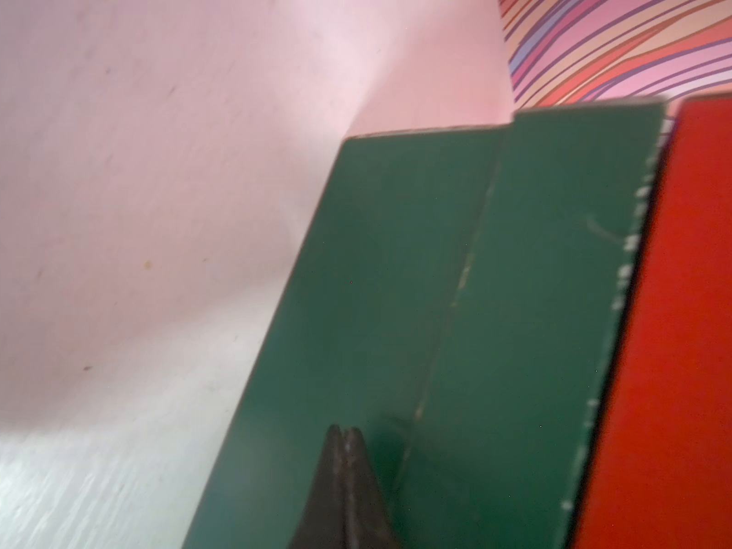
**Question:** What's the spatial distance between pixel (481, 228) and pixel (515, 74) in cm?
**Answer:** ~37.4 centimetres

**Question:** Could you estimate how far pixel (314, 306) is from the camera in cm?
**Answer:** About 13.1 centimetres.

**Question:** Depth of pixel (583, 290) from the viewer in cm?
**Answer:** The depth is 8.5 centimetres.

